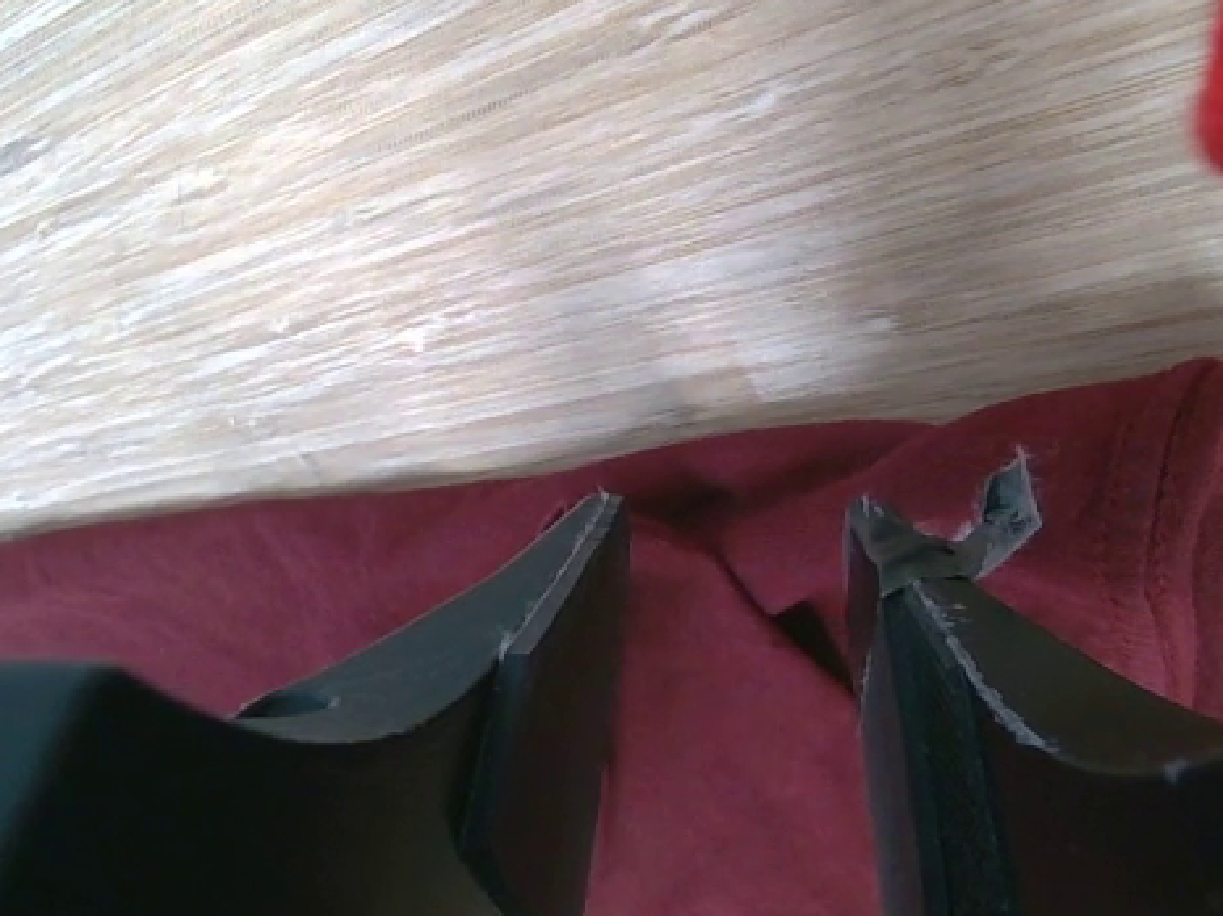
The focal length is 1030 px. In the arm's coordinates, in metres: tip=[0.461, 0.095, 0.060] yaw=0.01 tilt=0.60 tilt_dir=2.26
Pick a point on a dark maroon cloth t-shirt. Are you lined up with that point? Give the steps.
Dark maroon cloth t-shirt: pixel (733, 893)
Going straight down, the gripper lands at: (816, 422)
Gap right in the picture ≈ -0.015 m
Gap up in the picture ≈ -0.121 m
Picture right, in the arm's axes = (cos(yaw), sin(yaw)) = (cos(0.01), sin(0.01)) = (1.000, 0.010)
Picture up, in the arm's axes = (-sin(yaw), cos(yaw)) = (-0.010, 1.000)
Move = gap right × picture right + gap up × picture up = -0.015 × (1.000, 0.010) + (-0.121) × (-0.010, 1.000) = (-0.014, -0.121) m
Target = tip + move = (0.461, 0.095) + (-0.014, -0.121) = (0.447, -0.026) m
Distance to move = √((-0.014)² + (-0.121)²) = 0.122 m
Lined up (within 0.02 m)? 0.122 ≥ 0.02, so no
